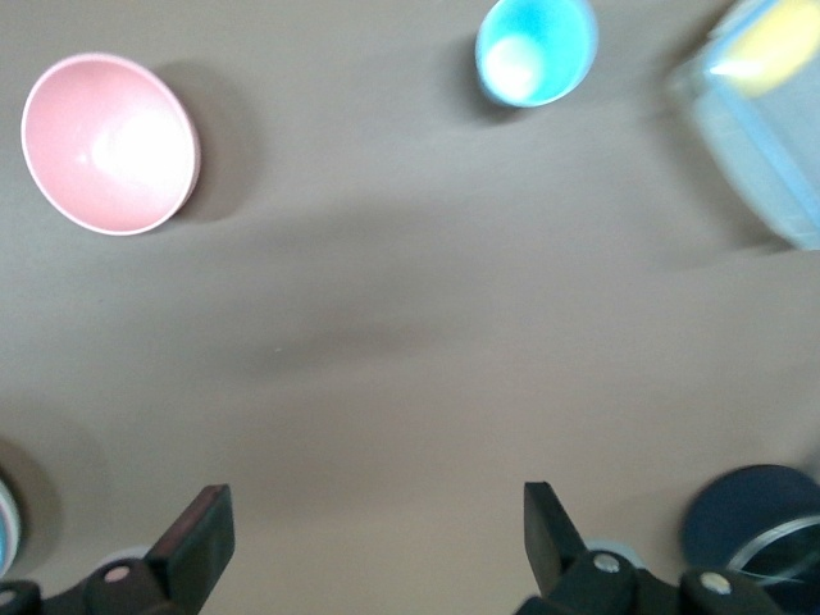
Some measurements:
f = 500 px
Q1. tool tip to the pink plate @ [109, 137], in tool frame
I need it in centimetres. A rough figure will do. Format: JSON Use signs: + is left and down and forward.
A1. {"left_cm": 25, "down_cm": -18, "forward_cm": 28}

